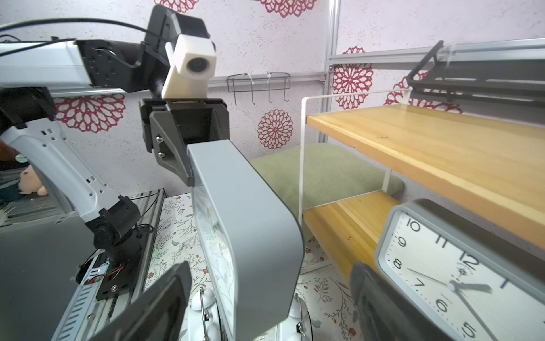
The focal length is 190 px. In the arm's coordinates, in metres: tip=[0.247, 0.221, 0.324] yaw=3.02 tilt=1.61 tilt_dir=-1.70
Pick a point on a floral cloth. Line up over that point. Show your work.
Floral cloth: at (322, 288)
Where the gripper would land: (271, 275)
Offset right in the image ~ 0.101 m
Offset up in the image ~ 0.208 m, after correcting for the viewing angle (in raw pixels, the point is below the landing spot)
Image right, in the arm's axes = (cos(yaw), sin(yaw)) = (cos(3.02), sin(3.02)) = (-0.993, 0.121)
Image up, in the arm's axes = (-sin(yaw), cos(yaw)) = (-0.121, -0.993)
Move = offset right * image right + offset up * image up = 0.101 * (-0.993, 0.121) + 0.208 * (-0.121, -0.993) = (-0.125, -0.194) m
Target = tip + move = (0.247, 0.221) + (-0.125, -0.194) = (0.122, 0.027) m
Distance to move = sqrt((-0.125)**2 + (-0.194)**2) = 0.231 m
Lined up before the move (within 0.02 m)? 0.231 >= 0.02, so no
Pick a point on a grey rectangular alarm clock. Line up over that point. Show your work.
Grey rectangular alarm clock: at (472, 281)
Where the gripper would land: (271, 275)
Offset right in the image ~ 0.181 m
Offset up in the image ~ 0.053 m, after correcting for the viewing angle (in raw pixels, the point is below the landing spot)
Image right, in the arm's axes = (cos(yaw), sin(yaw)) = (cos(3.02), sin(3.02)) = (-0.993, 0.121)
Image up, in the arm's axes = (-sin(yaw), cos(yaw)) = (-0.121, -0.993)
Move = offset right * image right + offset up * image up = 0.181 * (-0.993, 0.121) + 0.053 * (-0.121, -0.993) = (-0.186, -0.031) m
Target = tip + move = (0.247, 0.221) + (-0.186, -0.031) = (0.061, 0.190) m
Distance to move = sqrt((-0.186)**2 + (-0.031)**2) = 0.189 m
Lined up before the move (within 0.02 m)? 0.189 >= 0.02, so no
